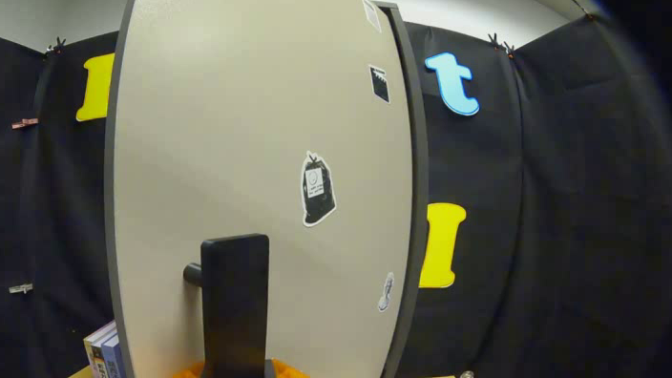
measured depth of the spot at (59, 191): 71.7 centimetres
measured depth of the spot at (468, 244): 95.0 centimetres
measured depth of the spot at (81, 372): 51.3 centimetres
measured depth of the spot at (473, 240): 95.1 centimetres
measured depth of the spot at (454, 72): 95.9 centimetres
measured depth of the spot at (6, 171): 60.8 centimetres
